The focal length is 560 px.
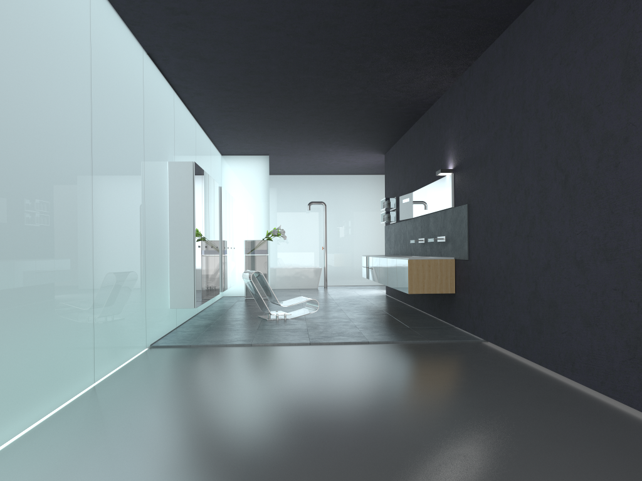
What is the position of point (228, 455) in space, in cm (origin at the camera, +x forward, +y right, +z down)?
(336, -56, 122)

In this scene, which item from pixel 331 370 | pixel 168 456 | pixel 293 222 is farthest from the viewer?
pixel 293 222

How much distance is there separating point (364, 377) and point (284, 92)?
5387 mm

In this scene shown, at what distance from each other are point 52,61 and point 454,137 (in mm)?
5967

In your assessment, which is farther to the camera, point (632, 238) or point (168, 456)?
point (632, 238)

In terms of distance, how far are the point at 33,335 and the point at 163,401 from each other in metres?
1.16

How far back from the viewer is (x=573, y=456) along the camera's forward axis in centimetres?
327

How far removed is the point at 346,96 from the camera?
9311mm

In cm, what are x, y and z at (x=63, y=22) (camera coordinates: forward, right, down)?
(453, -210, -187)

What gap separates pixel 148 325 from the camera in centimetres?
712

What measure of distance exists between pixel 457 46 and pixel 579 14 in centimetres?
231

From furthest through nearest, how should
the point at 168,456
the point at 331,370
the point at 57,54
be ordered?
the point at 331,370
the point at 57,54
the point at 168,456

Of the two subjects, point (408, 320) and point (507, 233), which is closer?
point (507, 233)

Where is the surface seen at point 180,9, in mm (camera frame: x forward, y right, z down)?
(5906, -1495, -2583)

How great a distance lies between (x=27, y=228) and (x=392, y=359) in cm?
393

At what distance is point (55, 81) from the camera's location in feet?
14.3

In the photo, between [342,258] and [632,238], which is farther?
[342,258]

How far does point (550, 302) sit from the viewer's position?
18.0 ft

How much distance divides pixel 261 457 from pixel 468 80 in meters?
6.40

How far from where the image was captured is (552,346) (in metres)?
5.43

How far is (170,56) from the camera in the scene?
7.32 m

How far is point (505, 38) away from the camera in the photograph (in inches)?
258

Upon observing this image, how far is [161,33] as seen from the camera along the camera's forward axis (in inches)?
258
